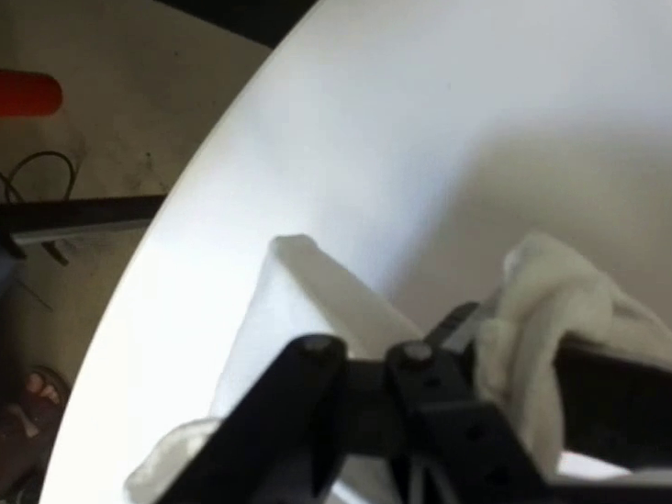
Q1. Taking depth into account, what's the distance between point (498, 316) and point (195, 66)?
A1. 1081 mm

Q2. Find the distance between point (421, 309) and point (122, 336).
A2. 124 mm

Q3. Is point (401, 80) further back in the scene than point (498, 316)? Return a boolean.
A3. true

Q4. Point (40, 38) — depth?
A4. 1228 mm

